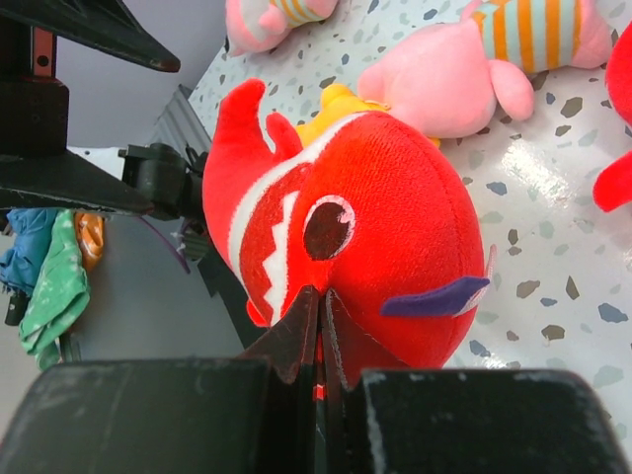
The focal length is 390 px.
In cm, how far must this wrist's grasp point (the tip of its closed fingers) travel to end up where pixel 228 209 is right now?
7.1

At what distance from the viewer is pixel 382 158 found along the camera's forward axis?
14.3cm

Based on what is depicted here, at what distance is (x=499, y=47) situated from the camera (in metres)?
0.309

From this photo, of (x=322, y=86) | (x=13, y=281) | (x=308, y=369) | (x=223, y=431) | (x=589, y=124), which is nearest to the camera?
(x=223, y=431)

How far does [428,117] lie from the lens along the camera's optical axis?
33.4cm

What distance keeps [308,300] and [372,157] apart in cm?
6.0

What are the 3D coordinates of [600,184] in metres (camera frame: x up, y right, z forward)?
(0.041, 0.191, 0.265)

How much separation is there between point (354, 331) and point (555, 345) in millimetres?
281

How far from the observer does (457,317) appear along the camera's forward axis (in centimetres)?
14.9

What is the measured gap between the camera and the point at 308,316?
105 millimetres

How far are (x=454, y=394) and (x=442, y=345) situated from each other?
0.125 metres

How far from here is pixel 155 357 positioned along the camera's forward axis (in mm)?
619

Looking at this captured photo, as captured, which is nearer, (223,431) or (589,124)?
(223,431)

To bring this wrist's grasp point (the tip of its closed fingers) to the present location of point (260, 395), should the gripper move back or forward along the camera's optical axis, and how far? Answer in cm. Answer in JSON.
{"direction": "back", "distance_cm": 11.4}

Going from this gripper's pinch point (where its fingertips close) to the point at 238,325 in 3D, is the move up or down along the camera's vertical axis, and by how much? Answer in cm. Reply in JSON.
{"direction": "down", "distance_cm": 9.2}

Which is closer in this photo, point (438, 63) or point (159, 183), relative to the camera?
point (438, 63)

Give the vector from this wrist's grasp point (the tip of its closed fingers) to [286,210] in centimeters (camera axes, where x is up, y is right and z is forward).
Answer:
(3.1, -1.4, 0.8)

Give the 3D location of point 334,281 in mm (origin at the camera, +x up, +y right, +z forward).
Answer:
(-14, 4, 138)

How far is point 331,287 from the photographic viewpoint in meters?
0.135

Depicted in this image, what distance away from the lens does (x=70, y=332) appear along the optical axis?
0.827m

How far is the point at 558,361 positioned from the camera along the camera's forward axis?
302mm

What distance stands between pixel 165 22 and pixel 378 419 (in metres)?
0.764

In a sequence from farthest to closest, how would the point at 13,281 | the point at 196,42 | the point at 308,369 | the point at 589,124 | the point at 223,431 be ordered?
the point at 13,281, the point at 196,42, the point at 589,124, the point at 308,369, the point at 223,431

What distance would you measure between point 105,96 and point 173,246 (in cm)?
30.0

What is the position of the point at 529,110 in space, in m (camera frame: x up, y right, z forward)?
(0.111, 0.172, 0.322)

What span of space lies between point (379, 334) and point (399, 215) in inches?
1.71

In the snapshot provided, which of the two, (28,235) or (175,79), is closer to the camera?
(175,79)
